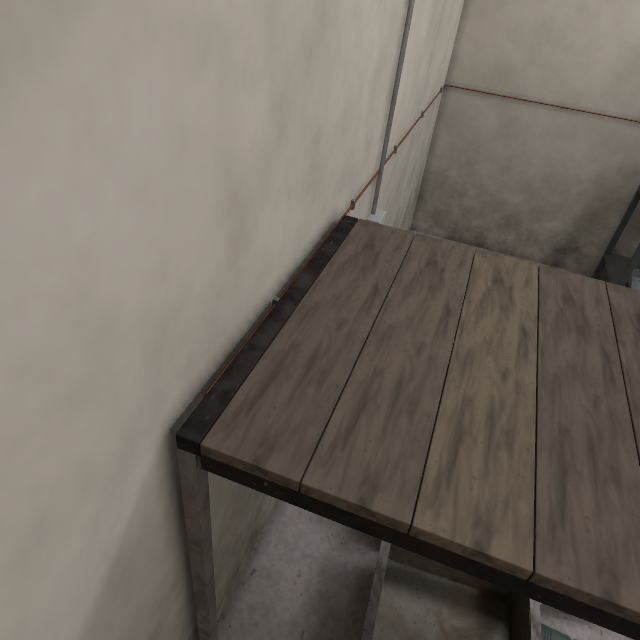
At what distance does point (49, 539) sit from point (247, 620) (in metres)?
1.056

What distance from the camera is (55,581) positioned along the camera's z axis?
57.6 cm

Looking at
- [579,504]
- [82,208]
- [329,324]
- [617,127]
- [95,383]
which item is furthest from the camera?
[617,127]

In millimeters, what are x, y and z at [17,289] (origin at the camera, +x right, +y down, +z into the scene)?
(-244, -25, 403)

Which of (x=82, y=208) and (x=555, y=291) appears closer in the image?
(x=82, y=208)

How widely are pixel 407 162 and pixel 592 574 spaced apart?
6.596 feet

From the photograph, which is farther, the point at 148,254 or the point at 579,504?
the point at 579,504

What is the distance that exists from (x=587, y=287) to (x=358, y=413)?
71.2cm

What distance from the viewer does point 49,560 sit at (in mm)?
552

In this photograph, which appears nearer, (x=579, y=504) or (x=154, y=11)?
(x=154, y=11)

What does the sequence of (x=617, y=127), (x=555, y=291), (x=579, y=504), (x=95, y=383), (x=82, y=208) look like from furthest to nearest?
(x=617, y=127)
(x=555, y=291)
(x=579, y=504)
(x=95, y=383)
(x=82, y=208)

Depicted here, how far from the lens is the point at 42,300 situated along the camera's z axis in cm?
43.2

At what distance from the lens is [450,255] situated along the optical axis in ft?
3.986

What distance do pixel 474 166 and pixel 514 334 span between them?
2.308 meters

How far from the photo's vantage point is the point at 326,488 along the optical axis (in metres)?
0.674

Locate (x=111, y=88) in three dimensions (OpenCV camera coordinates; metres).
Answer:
(-0.182, -0.202, 0.436)

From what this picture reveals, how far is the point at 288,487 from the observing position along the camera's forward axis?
0.693 metres

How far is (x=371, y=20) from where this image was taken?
44.02 inches

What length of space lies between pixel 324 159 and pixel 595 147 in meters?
2.316

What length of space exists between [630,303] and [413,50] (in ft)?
3.614

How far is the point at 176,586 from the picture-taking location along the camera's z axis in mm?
980

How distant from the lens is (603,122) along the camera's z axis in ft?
8.748

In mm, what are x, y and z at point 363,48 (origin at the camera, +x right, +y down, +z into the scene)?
(98, -610, 1122)
